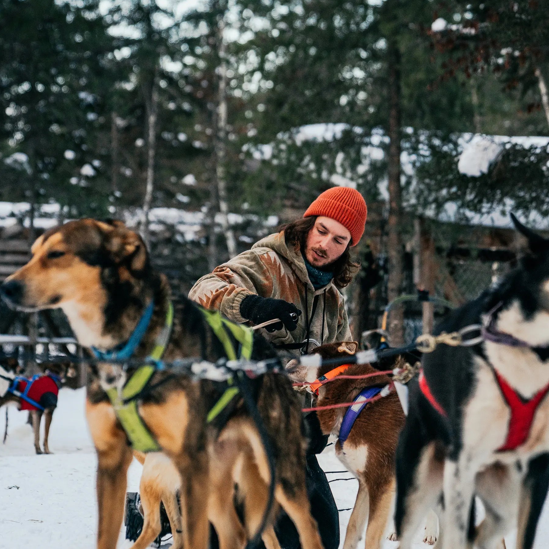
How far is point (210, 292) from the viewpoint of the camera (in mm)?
4373

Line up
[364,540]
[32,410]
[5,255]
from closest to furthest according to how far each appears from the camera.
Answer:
[364,540], [32,410], [5,255]

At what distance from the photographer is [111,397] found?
9.05 feet

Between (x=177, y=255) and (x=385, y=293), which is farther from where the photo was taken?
(x=177, y=255)

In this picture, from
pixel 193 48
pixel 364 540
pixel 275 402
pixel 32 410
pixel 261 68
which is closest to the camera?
pixel 275 402

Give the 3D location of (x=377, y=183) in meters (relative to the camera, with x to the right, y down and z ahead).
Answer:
(1.73, -1.53, 13.63)

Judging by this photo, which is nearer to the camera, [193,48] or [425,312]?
[425,312]

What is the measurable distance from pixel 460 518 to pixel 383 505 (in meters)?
1.59

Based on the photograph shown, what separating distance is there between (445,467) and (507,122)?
2549 centimetres

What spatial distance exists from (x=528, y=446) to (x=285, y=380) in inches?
42.2

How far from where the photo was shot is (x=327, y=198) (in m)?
4.82

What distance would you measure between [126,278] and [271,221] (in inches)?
700

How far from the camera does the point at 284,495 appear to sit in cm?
312

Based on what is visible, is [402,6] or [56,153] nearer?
[402,6]

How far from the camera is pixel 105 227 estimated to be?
2831 millimetres

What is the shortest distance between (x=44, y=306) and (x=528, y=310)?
5.20 ft

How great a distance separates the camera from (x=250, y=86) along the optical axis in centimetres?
1932

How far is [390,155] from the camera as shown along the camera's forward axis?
1270 cm

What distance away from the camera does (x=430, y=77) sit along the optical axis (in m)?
12.4

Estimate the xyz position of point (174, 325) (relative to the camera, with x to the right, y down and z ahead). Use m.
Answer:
(-0.36, 0.18, 2.95)

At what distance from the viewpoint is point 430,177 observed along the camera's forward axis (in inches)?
420

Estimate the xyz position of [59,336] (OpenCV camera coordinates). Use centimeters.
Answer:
(-555, 160, 2121)

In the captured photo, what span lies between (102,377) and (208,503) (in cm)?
62
